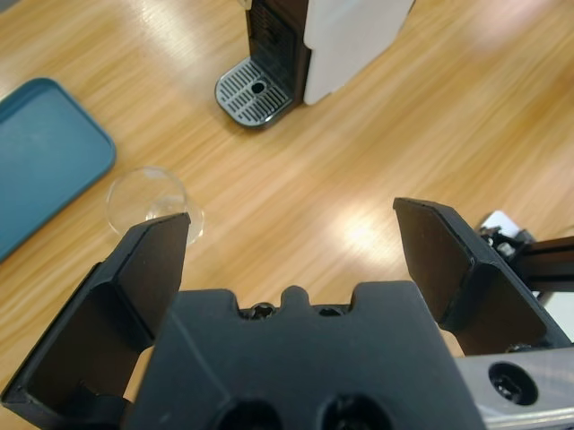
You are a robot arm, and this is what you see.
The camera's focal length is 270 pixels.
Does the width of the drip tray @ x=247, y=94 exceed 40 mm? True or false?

True.

